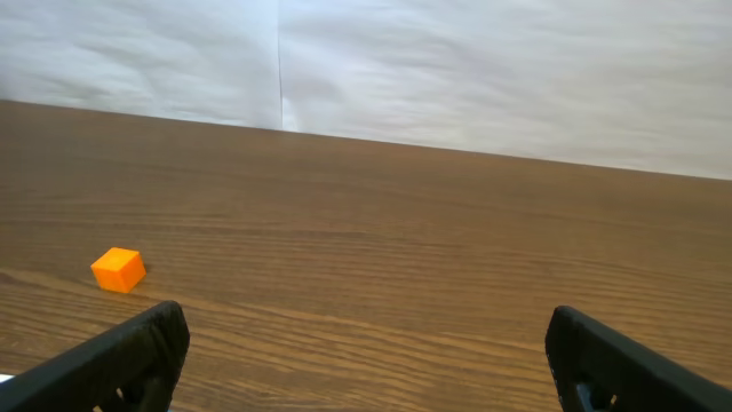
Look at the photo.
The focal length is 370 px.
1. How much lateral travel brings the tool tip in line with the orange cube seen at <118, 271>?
left by 8.5 in
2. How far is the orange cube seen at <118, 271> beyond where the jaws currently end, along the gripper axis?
5.8 in
